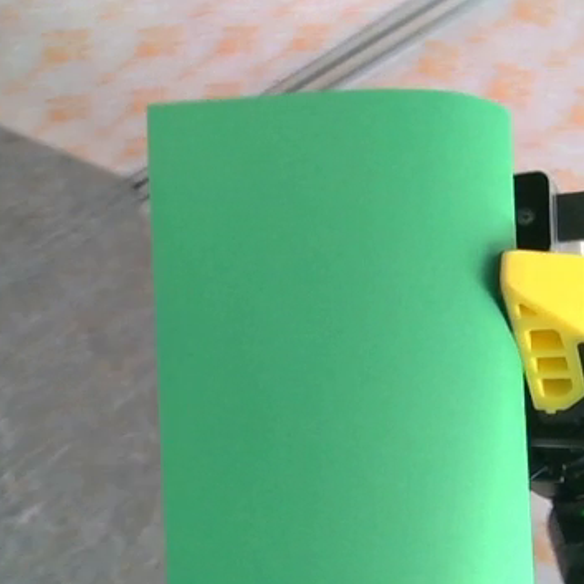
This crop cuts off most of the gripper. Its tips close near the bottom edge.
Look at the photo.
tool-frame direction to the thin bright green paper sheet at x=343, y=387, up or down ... Down
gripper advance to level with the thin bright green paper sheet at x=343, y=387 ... 108 mm
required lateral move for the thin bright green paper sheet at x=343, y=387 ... Right
